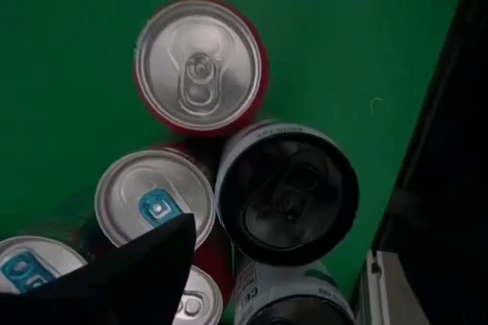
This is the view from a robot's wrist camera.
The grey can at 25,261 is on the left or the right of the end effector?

left

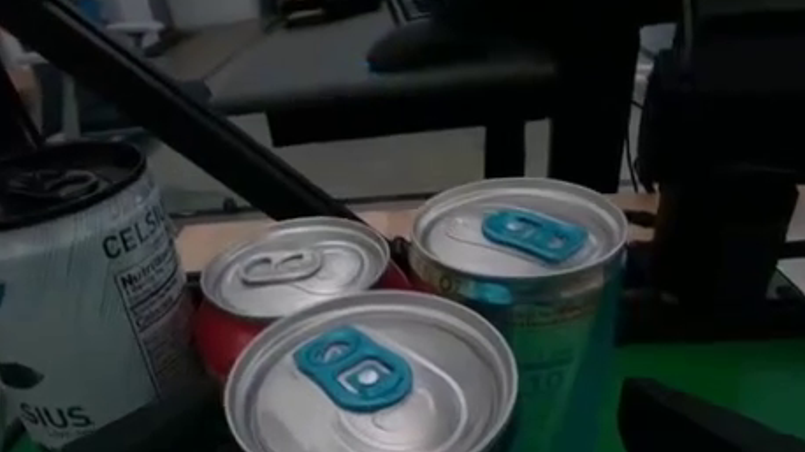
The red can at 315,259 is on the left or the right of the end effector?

left

